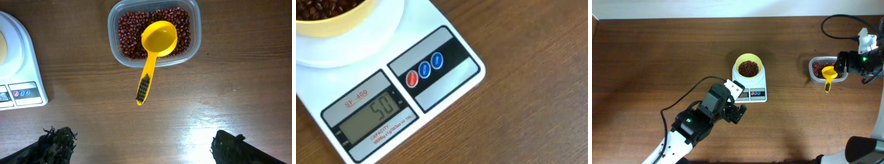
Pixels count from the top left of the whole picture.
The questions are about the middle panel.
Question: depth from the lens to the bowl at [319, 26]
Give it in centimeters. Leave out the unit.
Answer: 21.7

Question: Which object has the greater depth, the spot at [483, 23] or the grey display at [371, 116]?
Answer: spot at [483, 23]

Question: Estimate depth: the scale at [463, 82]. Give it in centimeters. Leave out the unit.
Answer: 28.7

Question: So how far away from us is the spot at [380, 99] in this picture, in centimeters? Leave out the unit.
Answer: 26.7

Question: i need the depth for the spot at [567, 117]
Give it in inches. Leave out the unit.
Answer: 12.1

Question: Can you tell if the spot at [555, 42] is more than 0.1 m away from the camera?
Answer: yes

